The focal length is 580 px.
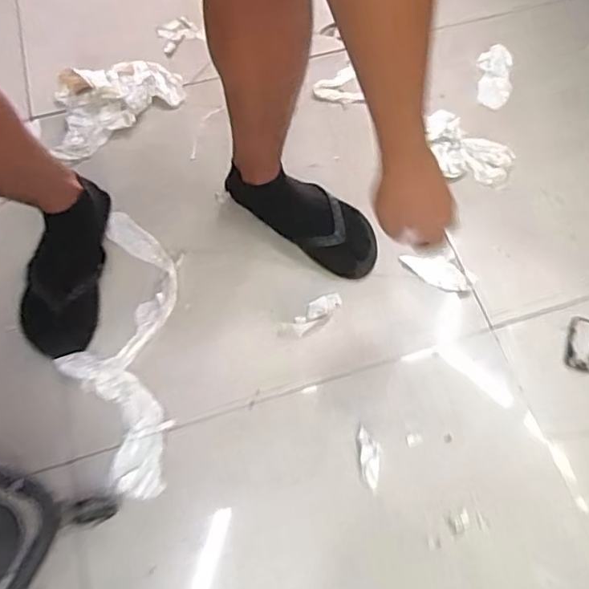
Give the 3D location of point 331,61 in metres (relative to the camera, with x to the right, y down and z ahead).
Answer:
(0.071, -0.437, 1.055)

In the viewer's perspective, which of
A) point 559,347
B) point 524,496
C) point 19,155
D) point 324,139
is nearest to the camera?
point 19,155

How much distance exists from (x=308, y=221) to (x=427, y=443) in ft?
1.20

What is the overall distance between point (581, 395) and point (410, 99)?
539 mm

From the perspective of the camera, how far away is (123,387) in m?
0.82

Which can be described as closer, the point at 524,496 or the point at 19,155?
the point at 19,155

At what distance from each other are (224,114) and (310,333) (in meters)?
0.44

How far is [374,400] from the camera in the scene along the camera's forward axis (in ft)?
2.60

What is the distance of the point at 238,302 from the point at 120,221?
24.6cm

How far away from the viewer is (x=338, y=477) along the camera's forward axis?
2.498 ft

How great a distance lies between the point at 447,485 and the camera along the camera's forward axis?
0.74 meters

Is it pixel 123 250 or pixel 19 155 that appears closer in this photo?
pixel 19 155

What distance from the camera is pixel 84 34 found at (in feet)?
3.91

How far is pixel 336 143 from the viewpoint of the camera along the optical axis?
101.9 centimetres

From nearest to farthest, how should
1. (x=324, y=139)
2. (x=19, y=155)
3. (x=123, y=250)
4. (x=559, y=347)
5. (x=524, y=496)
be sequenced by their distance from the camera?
(x=19, y=155) → (x=524, y=496) → (x=559, y=347) → (x=123, y=250) → (x=324, y=139)

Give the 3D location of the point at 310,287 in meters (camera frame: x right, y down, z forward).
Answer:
(0.025, -0.012, 0.866)

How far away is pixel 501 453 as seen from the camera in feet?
2.48

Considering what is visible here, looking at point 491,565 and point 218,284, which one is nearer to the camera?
point 491,565

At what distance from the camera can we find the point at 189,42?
3.671 ft

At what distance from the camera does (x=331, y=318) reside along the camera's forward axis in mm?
849

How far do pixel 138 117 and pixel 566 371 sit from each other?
806 mm

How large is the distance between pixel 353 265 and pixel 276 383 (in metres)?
0.21

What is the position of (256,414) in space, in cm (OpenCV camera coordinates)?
(-5.0, 16.2, 80.3)
